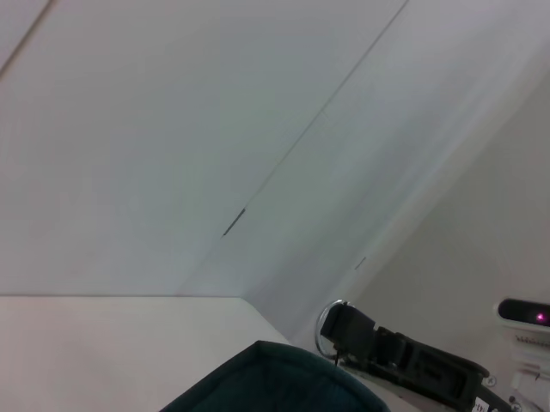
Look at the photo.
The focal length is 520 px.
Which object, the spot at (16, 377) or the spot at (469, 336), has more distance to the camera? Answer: spot at (469, 336)
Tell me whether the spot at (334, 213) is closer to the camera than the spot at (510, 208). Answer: yes
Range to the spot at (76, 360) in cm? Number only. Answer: 43.3
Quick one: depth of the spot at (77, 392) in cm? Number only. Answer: 40.2
